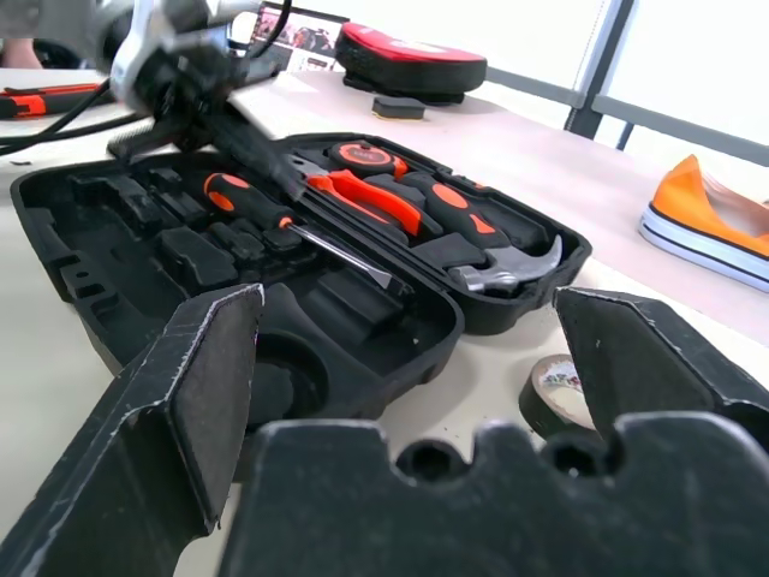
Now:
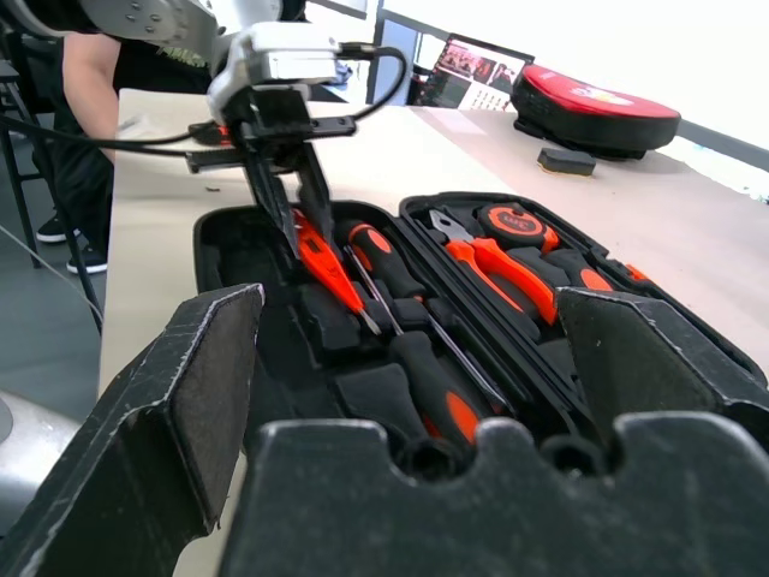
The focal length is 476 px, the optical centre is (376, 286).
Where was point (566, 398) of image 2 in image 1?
[442, 283]
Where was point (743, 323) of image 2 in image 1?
[566, 218]
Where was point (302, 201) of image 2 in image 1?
moved
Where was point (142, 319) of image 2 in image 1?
out of view
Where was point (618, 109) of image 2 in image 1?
[435, 56]
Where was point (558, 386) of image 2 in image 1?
[434, 274]
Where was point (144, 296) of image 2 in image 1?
out of view
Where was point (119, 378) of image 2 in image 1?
on the gripper
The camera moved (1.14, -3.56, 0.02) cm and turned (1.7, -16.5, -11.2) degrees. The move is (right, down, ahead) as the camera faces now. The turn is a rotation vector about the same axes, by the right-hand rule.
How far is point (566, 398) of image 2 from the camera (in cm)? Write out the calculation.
In image 1: (442, 283)
Lens distortion: small
Without the rotation = (442, 283) rotated by (-1.7, 16.5, 11.2) degrees = (589, 326)
Shift in y = 326 − 398 = -72 px
Pixels from centre = 326 − 286 = 40 px
Depth = (focal length × move down − pixels from centre × move ahead) ÷ shift = (476 × (-3.56) − 40 × 0.02) ÷ (-72) = (-1694.56 − 0.8) ÷ (-72) = -1695.36 ÷ (-72) = 23.5 cm
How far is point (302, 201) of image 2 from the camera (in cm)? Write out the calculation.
In image 1: it moved, so can't triangulate
Depth by eye ≈ 32.3 cm
